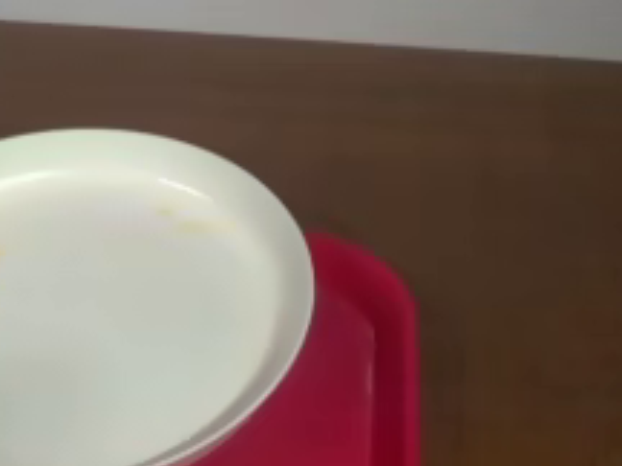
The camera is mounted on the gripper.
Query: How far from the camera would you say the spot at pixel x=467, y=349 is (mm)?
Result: Around 387mm
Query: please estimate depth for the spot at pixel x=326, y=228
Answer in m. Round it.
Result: Around 0.45m
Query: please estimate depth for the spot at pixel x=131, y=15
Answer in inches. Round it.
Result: Around 25in
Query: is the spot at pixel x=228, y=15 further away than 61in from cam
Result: No
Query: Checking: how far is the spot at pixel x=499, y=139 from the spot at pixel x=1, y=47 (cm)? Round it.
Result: Around 32cm
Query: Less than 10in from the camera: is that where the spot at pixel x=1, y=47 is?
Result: No
